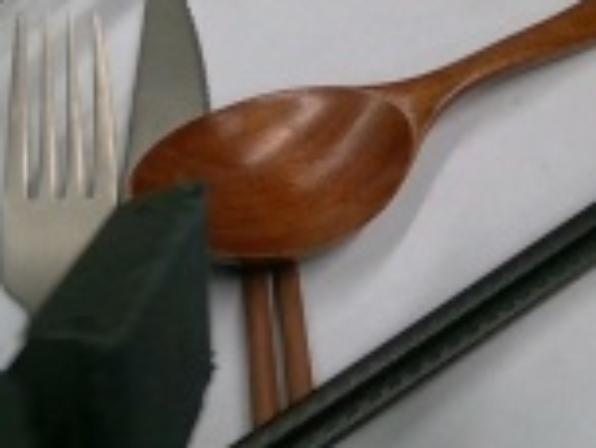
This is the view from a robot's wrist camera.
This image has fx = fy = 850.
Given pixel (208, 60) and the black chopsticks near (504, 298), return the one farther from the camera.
pixel (208, 60)

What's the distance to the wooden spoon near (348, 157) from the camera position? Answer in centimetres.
approximately 17.8 centimetres

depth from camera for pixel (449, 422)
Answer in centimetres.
approximately 16.2 centimetres

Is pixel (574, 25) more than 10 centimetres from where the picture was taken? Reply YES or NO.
YES

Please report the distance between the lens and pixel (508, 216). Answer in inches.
approximately 7.5 inches

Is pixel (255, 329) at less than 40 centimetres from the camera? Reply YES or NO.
YES

